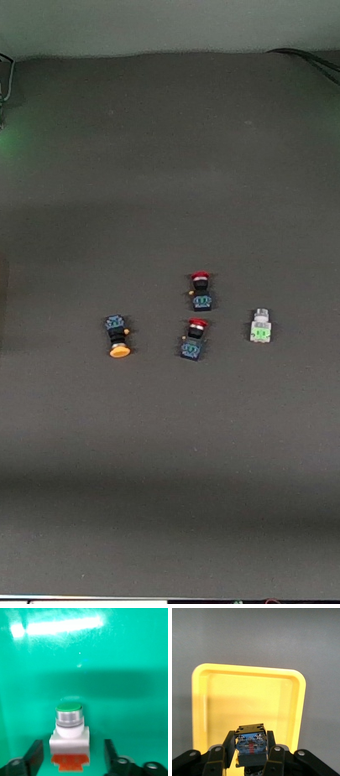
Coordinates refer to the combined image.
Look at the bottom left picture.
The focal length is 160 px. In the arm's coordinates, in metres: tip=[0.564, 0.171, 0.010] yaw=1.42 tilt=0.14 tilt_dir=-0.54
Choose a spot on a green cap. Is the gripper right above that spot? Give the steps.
Green cap: at (69, 707)
Going straight down, the gripper lands at: (73, 753)
Offset right in the image ≈ -0.003 m
Offset up in the image ≈ 0.052 m
Image right, in the arm's axes = (cos(yaw), sin(yaw)) = (cos(1.42), sin(1.42)) = (0.150, 0.989)
Image up, in the arm's axes = (-sin(yaw), cos(yaw)) = (-0.989, 0.150)
Move = offset right · image right + offset up · image up = -0.003 · (0.150, 0.989) + 0.052 · (-0.989, 0.150) = (-0.052, 0.005) m
New position = tip + move = (0.564, 0.171) + (-0.052, 0.005) = (0.512, 0.176) m
Distance to move = √((-0.052)² + 0.005²) = 0.052 m
Lined up (within 0.02 m)? 0.052 ≥ 0.02, so no
